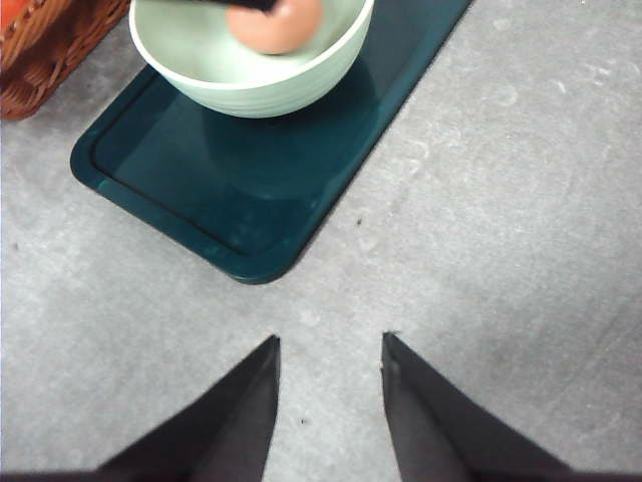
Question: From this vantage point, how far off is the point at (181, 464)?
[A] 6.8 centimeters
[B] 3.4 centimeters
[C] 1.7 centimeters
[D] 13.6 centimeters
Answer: A

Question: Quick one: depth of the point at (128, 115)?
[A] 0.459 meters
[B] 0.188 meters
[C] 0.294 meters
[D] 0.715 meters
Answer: C

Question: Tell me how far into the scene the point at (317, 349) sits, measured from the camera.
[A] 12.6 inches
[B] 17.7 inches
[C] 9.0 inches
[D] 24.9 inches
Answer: C

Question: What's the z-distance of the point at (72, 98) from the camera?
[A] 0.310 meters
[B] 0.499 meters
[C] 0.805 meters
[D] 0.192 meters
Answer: A

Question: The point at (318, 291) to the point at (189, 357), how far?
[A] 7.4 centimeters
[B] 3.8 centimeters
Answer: A

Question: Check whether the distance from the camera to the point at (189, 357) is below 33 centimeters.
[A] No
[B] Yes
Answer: B

